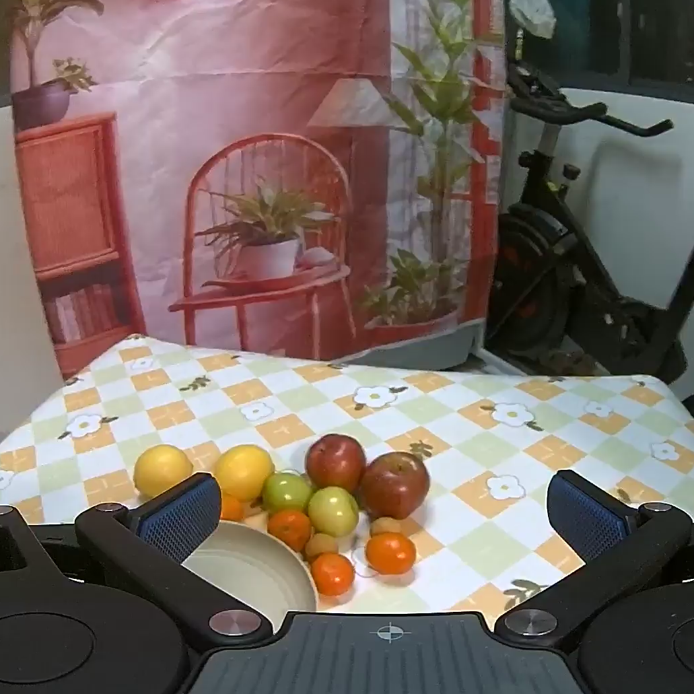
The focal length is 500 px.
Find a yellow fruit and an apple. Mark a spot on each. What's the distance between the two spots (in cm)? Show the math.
Yellow fruit: pixel (162, 465), depth ≈ 44.6 cm
Apple: pixel (394, 487), depth ≈ 43.7 cm
Difference in the image plane ≈ 22.4 cm
Depth difference = 44.6 − 43.7 = 0.9 cm
Distance = √(difference in the image plane² + depth difference²) = √(22.4² + 0.9²) = 22.4 cm
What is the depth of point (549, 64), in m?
1.630
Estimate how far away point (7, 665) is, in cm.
3.8
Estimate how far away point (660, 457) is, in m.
0.526
